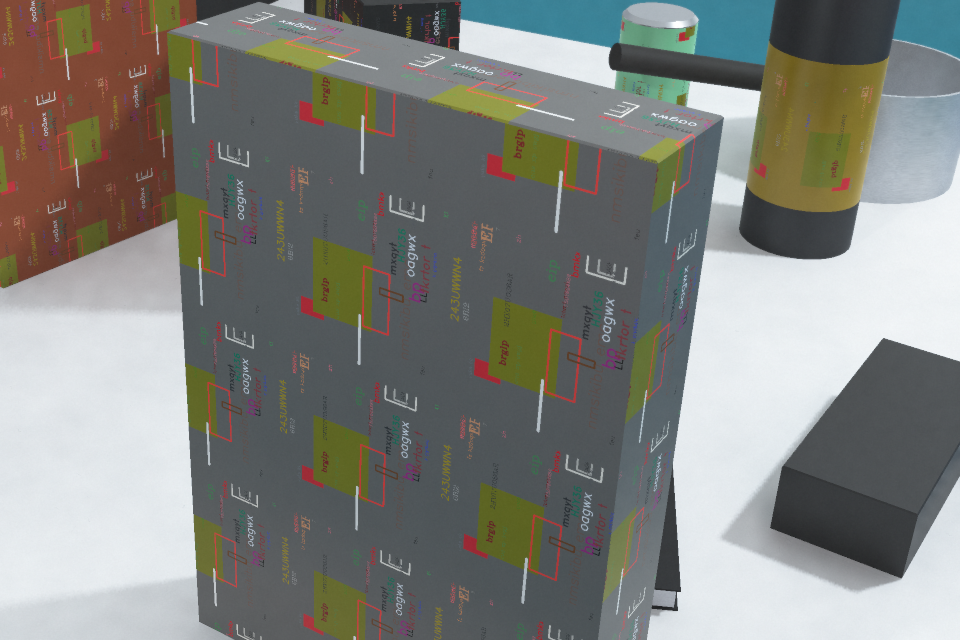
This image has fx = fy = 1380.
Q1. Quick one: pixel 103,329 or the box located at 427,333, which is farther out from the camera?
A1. pixel 103,329

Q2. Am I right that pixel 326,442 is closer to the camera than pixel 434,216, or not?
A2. no

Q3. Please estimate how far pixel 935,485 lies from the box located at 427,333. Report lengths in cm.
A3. roughly 34.7 cm

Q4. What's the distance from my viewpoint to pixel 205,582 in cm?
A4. roughly 65.1 cm

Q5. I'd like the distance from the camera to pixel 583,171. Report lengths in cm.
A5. roughly 45.2 cm

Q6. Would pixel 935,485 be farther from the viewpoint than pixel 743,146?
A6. no

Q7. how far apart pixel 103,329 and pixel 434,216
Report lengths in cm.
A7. roughly 47.8 cm

